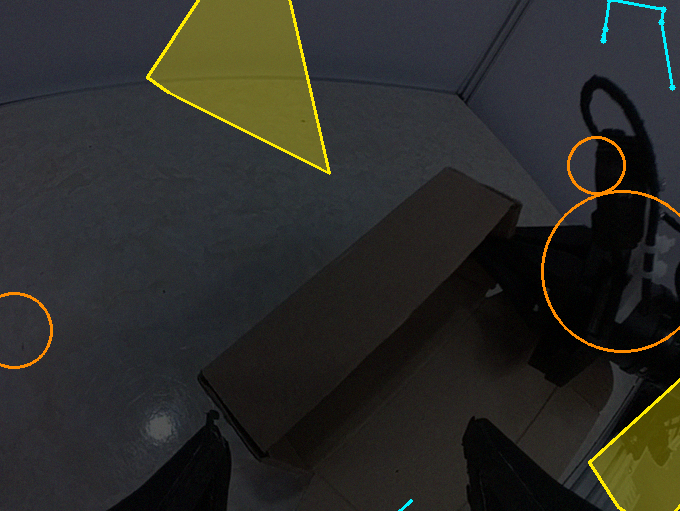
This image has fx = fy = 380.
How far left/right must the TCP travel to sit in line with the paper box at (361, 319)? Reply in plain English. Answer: 0.8 cm right to line up with the paper box at (361, 319).
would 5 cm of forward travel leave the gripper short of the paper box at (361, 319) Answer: Yes.
